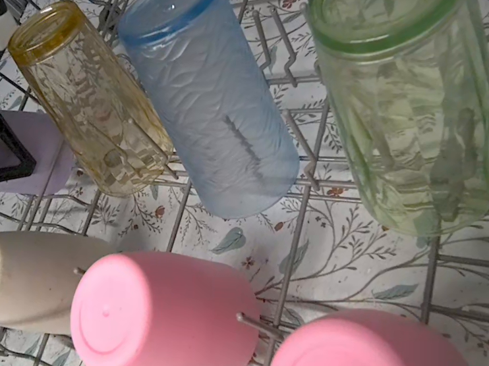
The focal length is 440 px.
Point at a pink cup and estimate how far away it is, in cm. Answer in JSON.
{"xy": [157, 305], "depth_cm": 21.9}
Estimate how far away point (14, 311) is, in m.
0.296
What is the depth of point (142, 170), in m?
0.382
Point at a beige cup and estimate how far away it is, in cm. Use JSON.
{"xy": [17, 281], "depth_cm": 29.2}
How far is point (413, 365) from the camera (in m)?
0.155
